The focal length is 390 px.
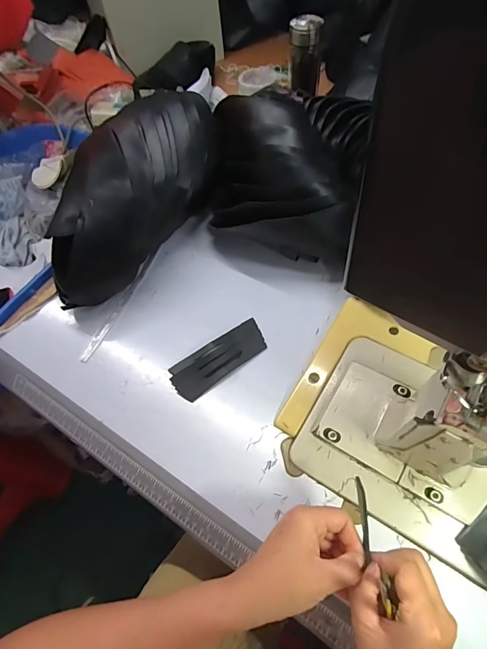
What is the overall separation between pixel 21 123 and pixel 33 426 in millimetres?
761

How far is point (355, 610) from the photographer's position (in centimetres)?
29.0

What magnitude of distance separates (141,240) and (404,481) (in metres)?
0.441

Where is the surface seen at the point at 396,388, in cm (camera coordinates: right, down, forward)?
(17.3, 7.2, 43.6)

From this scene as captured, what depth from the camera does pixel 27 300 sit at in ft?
1.896

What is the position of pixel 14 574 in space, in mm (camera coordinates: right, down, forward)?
(-663, 723, 1117)

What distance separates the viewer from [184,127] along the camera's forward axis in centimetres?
55.5

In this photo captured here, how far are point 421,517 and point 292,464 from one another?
13.7 cm

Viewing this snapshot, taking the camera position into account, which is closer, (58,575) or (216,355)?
(216,355)

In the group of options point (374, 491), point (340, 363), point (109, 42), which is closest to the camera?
point (374, 491)

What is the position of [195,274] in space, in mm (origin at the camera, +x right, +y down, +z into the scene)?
(-73, -76, 589)

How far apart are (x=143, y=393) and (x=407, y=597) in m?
0.340

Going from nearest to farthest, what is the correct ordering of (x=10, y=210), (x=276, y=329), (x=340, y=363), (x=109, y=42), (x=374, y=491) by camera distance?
(x=374, y=491), (x=340, y=363), (x=276, y=329), (x=10, y=210), (x=109, y=42)

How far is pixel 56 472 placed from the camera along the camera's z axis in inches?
44.26

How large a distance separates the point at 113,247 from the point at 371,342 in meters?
0.359

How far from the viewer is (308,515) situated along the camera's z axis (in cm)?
31.4

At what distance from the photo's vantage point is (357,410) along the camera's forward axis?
1.423 ft

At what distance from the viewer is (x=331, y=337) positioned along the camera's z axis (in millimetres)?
493

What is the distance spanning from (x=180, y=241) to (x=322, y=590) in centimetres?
50.9

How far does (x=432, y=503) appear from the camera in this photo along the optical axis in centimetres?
38.6

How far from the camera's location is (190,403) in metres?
0.475

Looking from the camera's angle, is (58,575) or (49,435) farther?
(58,575)

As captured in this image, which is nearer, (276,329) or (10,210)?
(276,329)
